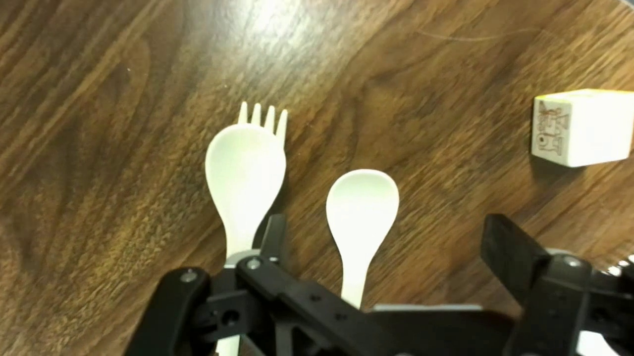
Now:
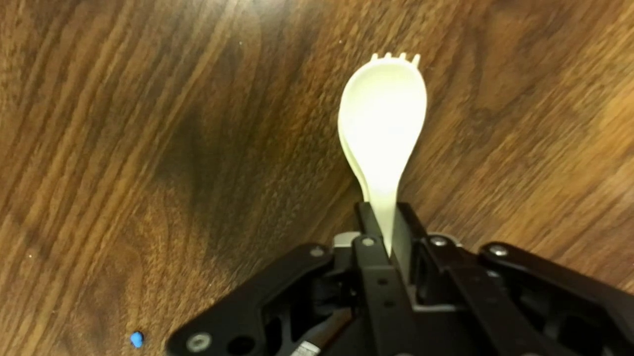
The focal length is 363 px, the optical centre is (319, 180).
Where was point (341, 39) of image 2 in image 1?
[226, 84]
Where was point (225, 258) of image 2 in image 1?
[85, 276]
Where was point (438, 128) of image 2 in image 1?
[314, 183]
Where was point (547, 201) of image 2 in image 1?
[418, 272]
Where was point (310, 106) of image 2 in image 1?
[190, 139]
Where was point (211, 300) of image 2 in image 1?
[64, 319]
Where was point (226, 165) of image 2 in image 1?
[100, 181]
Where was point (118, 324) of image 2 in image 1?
out of view
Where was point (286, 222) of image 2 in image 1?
[155, 250]
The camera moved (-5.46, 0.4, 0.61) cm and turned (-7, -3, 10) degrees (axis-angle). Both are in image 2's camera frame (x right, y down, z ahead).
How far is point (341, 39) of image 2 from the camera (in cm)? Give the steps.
In image 1: (226, 84)
Lens distortion: small
Without the rotation = (226, 84) rotated by (7, 3, -10) degrees = (223, 53)
Disparity in x = 223 - 341 = -118 px
Pixels from centre = 223 - 319 = -96 px
Depth = (focal length · move right - pixels from centre · move ahead) / disparity = (363 · (-5.46) - (-96) · 0.61) / (-118) = (-1981.98 - (-58.56)) / (-118) = -1923.42 / (-118) = 16.3 cm
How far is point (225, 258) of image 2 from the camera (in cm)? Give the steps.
In image 1: (85, 276)
Lens distortion: small
Without the rotation = (85, 276) rotated by (7, 3, -10) degrees = (132, 263)
Disparity in x = 132 - 225 = -93 px
Pixels from centre = 132 - 319 = -187 px
Depth = (focal length · move right - pixels from centre · move ahead) / disparity = (363 · (-5.46) - (-187) · 0.61) / (-93) = (-1981.98 - (-114.07)) / (-93) = -1867.91 / (-93) = 20.1 cm
